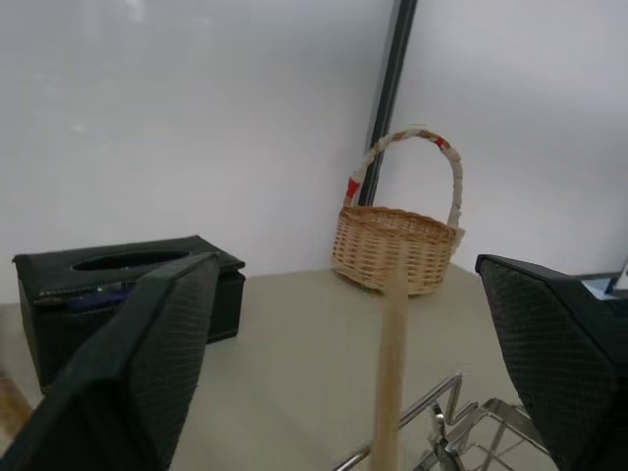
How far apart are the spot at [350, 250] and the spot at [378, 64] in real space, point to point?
about 418 mm
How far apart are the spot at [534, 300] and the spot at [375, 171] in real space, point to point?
about 829 mm
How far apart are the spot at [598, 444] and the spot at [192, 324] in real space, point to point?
about 76 mm
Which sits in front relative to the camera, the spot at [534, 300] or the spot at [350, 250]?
the spot at [534, 300]
